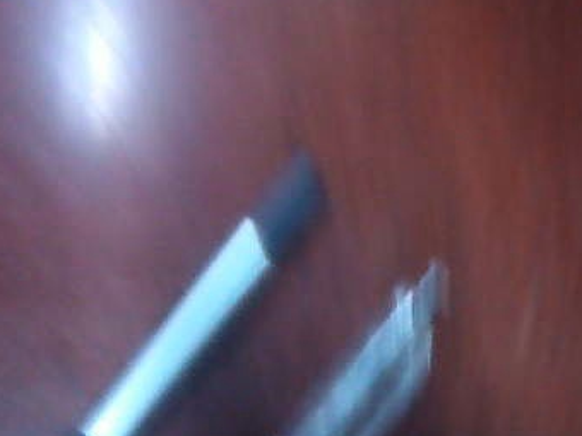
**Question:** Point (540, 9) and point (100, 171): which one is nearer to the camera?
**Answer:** point (100, 171)

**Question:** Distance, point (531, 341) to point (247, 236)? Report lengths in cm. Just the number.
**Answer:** 7.3

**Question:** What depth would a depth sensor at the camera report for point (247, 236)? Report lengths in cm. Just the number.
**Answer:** 18.8

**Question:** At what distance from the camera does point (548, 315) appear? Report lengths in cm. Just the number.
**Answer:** 18.6

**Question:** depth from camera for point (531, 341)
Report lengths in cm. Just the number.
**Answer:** 18.3

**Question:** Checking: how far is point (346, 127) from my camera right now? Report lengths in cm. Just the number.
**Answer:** 20.4

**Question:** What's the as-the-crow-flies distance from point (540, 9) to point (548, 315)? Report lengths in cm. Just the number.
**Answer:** 9.4

